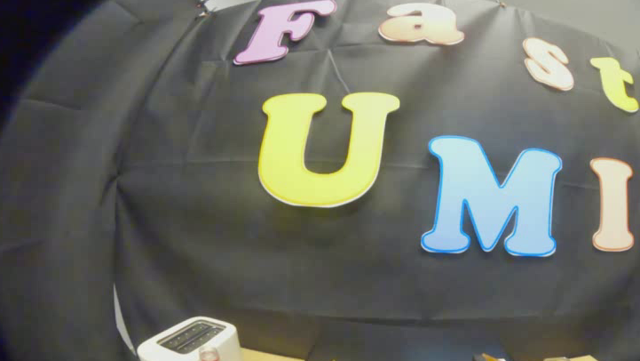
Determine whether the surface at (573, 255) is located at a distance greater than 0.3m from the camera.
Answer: Yes.
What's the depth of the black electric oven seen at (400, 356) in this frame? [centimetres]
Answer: 34.6cm, roughly.
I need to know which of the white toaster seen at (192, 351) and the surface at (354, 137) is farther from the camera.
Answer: The farther one is the surface at (354, 137).
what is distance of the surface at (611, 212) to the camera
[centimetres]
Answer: Roughly 46.9cm.
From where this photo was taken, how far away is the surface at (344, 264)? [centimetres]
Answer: The camera is 62.8cm from the surface at (344, 264).
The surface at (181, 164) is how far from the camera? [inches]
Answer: Around 29.8in.
